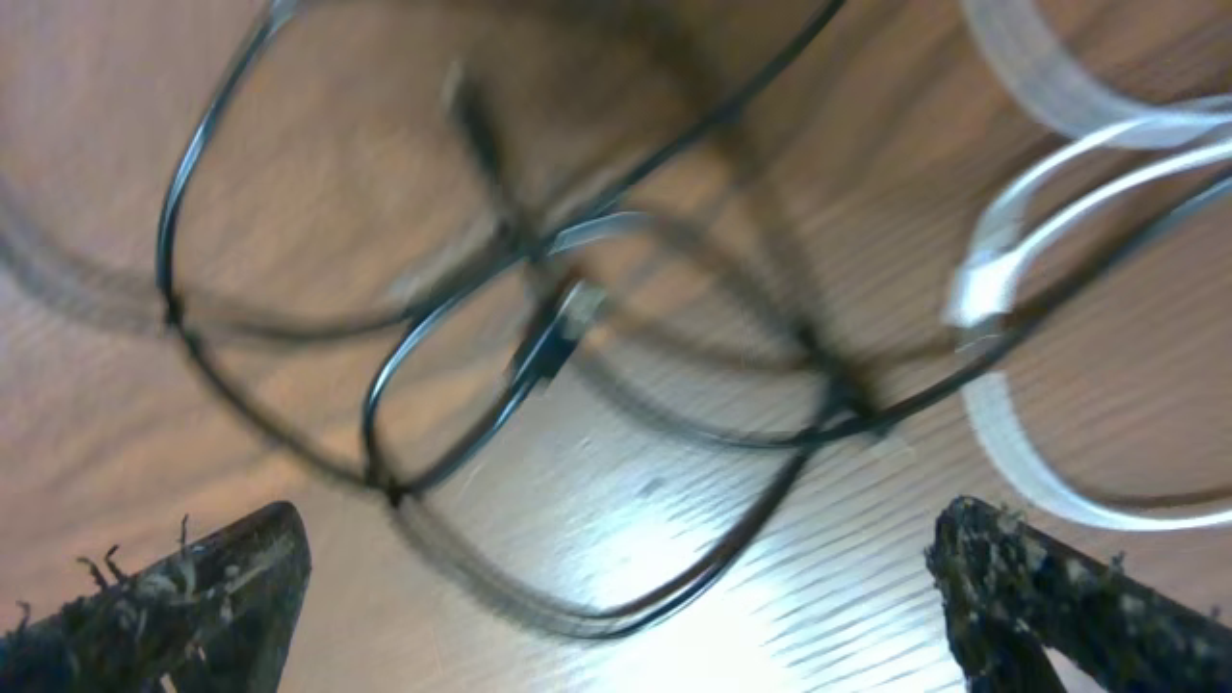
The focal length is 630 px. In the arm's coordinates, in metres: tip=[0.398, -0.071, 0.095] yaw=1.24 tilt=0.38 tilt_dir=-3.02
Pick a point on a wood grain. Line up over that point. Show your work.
Wood grain: at (335, 210)
Spot straight below the gripper: (669, 423)
Offset right in the image ≈ -0.111 m
Offset up in the image ≈ 0.069 m
Image right, in the arm's axes = (cos(yaw), sin(yaw)) = (cos(1.24), sin(1.24)) = (0.325, 0.946)
Image up, in the arm's axes = (-sin(yaw), cos(yaw)) = (-0.946, 0.325)
Move = offset right × image right + offset up × image up = -0.111 × (0.325, 0.946) + 0.069 × (-0.946, 0.325) = (-0.101, -0.083) m
Target = tip + move = (0.398, -0.071) + (-0.101, -0.083) = (0.297, -0.154) m
Distance to move = √((-0.101)² + (-0.083)²) = 0.131 m
Lined up to begin with (within 0.02 m)? 0.131 ≥ 0.02, so no
